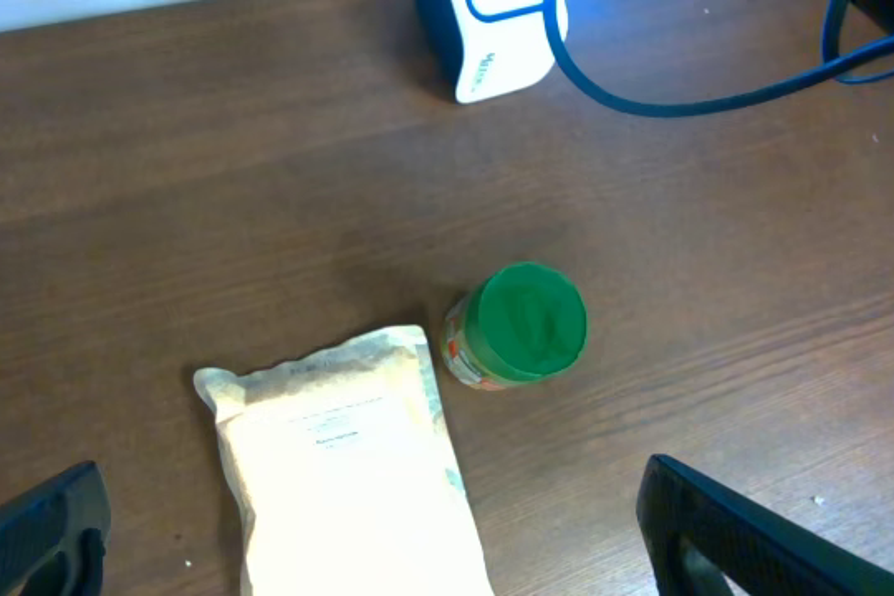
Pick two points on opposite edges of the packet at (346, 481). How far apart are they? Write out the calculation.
Actual size ~ 13.4 cm
Opposite edges: (239, 506), (454, 457)
Size in pixels = sqrt((454 - 239)**2 + (506 - 457)**2) = 221 px
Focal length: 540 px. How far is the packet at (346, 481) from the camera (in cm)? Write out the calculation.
Distance from the camera = focal length * actual size / size in pixels = 540 * 13.4 / 221 = 32.7 cm
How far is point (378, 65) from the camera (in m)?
0.429
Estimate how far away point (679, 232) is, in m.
0.430
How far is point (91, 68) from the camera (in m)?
0.391
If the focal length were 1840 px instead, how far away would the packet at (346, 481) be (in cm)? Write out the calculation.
Distance from the camera = focal length * actual size / size in pixels = 1840 * 13.4 / 221 = 111.6 cm
